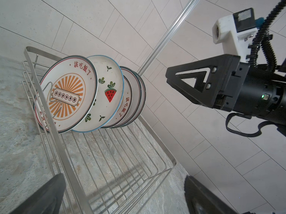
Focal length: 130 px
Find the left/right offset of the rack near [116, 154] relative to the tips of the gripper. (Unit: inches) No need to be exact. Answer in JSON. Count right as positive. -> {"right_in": -1}
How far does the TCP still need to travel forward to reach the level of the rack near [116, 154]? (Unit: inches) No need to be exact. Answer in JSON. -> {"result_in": 10}
